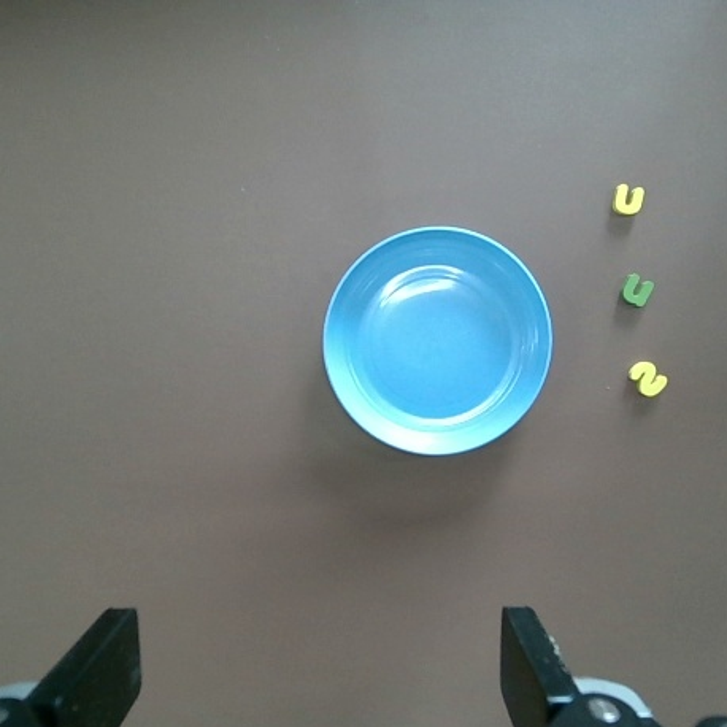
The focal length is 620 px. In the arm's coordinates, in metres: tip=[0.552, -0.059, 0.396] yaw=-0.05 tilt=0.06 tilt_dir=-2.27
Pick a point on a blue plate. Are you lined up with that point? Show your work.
Blue plate: pixel (438, 340)
Spot straight below the gripper: (365, 398)
Offset right in the picture: about 0.067 m
Offset up in the picture: about 0.050 m
Picture right, in the arm's axes = (cos(yaw), sin(yaw)) = (cos(-0.05), sin(-0.05)) = (0.999, -0.050)
Picture up, in the arm's axes = (-sin(yaw), cos(yaw)) = (0.050, 0.999)
Move = offset right * picture right + offset up * picture up = 0.067 * (0.999, -0.050) + 0.050 * (0.050, 0.999) = (0.069, 0.047) m
New position = tip + move = (0.552, -0.059) + (0.069, 0.047) = (0.621, -0.012) m
Length of the move = sqrt(0.069^2 + 0.047^2) = 0.083 m
Lined up (within 0.02 m)? 0.083 >= 0.02, so no
